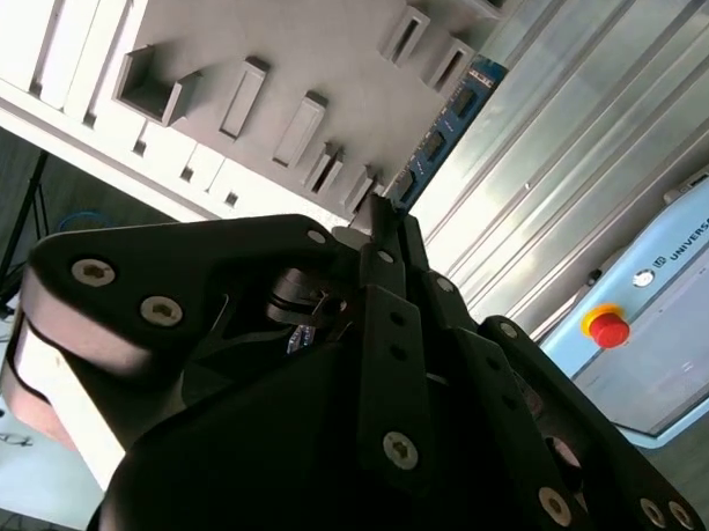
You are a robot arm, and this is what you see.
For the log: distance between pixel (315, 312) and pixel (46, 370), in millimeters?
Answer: 58 mm
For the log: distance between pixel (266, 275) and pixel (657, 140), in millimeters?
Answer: 372 mm
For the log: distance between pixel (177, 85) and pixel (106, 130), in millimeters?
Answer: 98 mm
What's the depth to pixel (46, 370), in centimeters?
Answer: 7.5 cm
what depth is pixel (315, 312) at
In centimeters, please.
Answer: 11.5 cm
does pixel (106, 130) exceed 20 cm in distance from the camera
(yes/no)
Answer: yes
